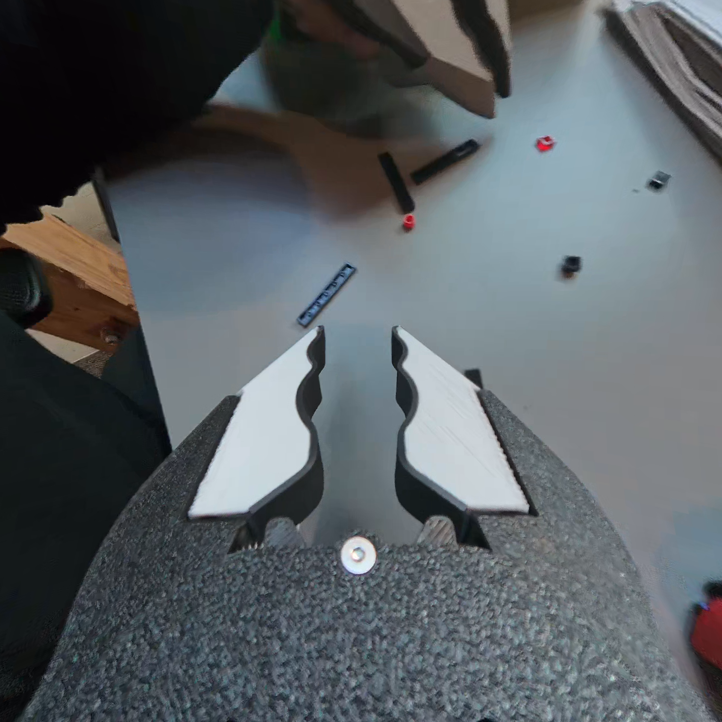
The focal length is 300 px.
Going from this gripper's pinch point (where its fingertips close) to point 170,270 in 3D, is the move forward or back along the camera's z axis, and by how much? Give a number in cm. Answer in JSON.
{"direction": "forward", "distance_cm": 5.0}

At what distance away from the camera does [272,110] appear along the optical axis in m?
0.229

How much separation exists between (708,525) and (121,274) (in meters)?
1.064

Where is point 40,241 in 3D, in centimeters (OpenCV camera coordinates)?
(-63.0, -23.4, 59.5)

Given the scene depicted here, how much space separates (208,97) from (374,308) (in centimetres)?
22.0

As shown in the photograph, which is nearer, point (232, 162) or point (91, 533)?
point (91, 533)

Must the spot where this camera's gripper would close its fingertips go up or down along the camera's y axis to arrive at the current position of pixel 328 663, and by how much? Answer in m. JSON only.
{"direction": "down", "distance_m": 0.054}

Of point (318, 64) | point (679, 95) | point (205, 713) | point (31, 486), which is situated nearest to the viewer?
point (205, 713)

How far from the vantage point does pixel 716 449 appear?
0.142 meters

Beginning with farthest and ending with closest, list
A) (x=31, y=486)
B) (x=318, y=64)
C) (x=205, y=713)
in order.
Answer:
(x=318, y=64), (x=31, y=486), (x=205, y=713)

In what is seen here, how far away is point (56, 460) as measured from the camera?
0.474ft

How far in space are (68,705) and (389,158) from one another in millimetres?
248

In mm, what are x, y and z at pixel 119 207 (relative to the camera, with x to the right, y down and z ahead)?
(-177, -112, 222)

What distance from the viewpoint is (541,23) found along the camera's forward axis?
22.1 centimetres

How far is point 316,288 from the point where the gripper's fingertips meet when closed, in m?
0.054

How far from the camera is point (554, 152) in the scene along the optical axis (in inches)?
7.61

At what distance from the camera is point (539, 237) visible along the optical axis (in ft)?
0.590

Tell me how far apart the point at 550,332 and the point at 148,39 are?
294 millimetres

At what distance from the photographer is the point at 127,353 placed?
0.279 m

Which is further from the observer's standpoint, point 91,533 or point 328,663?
point 91,533

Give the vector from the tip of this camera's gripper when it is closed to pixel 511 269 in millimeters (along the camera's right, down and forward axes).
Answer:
(88, -39, 24)

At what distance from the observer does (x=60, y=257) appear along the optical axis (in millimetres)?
625

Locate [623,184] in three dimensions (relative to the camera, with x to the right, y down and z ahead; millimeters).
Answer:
(157, -106, 182)

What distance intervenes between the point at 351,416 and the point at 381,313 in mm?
62

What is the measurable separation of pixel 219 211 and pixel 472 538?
0.780ft

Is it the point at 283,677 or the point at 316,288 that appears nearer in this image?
the point at 283,677

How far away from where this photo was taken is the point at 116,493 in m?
0.154
